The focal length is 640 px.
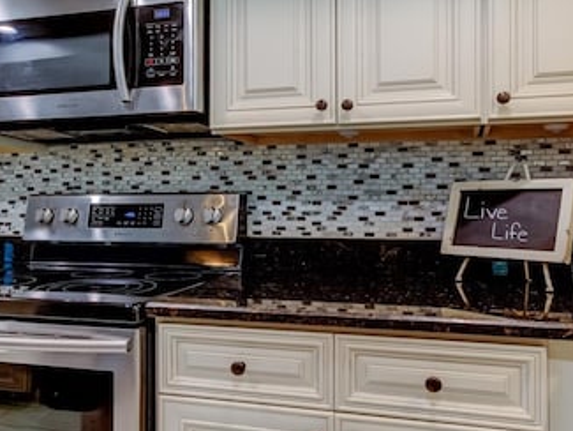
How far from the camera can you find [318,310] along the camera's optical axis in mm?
1415

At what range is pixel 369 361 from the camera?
1393 mm

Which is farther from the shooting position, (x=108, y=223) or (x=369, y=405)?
(x=108, y=223)

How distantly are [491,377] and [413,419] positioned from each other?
0.18 metres

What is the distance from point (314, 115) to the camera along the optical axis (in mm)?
1705

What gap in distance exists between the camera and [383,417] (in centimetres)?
139

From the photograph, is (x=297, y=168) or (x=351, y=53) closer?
(x=351, y=53)

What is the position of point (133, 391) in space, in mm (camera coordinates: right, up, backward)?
(-354, -400, -1454)

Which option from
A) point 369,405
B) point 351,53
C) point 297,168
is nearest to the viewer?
point 369,405

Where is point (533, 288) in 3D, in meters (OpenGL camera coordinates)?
(0.62, -0.18, -1.72)

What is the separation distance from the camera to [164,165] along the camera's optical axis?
2.13 m

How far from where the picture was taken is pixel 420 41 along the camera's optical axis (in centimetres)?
164

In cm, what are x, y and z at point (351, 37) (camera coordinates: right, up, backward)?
(17, 46, -167)

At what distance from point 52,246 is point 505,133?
146 centimetres

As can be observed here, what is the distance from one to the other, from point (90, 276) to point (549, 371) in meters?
1.28

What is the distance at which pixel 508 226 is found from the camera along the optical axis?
167 cm

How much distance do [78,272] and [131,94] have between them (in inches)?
25.5

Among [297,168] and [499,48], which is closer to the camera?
[499,48]

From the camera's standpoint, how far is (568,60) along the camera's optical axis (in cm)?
158

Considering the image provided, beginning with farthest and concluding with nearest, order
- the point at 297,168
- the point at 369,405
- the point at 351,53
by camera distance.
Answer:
the point at 297,168 → the point at 351,53 → the point at 369,405

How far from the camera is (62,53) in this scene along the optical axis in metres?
1.80

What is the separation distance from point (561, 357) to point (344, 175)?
0.86 meters

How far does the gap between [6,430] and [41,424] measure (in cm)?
10
